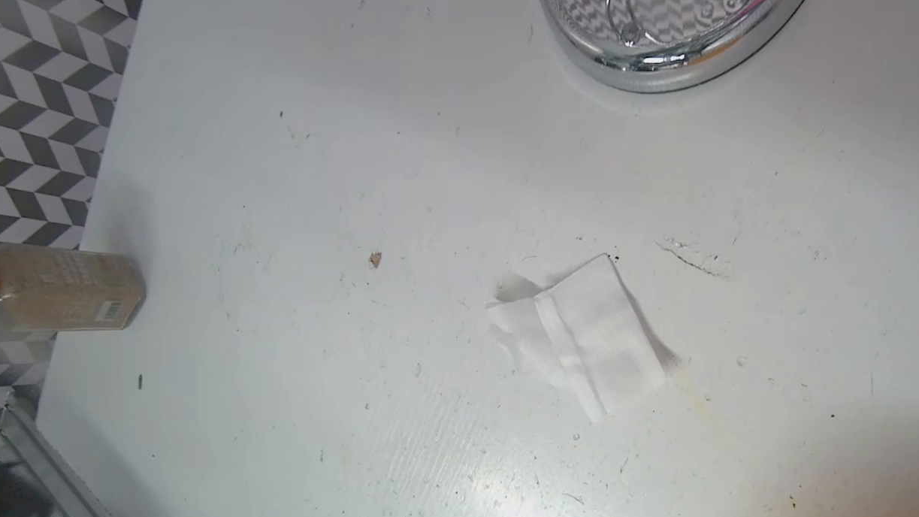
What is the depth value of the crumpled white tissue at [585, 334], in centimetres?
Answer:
27.6 cm
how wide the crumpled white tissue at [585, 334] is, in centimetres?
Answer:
6.8 cm
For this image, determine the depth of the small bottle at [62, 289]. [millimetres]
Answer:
396 mm
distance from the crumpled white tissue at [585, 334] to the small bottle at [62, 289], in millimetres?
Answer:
414 mm
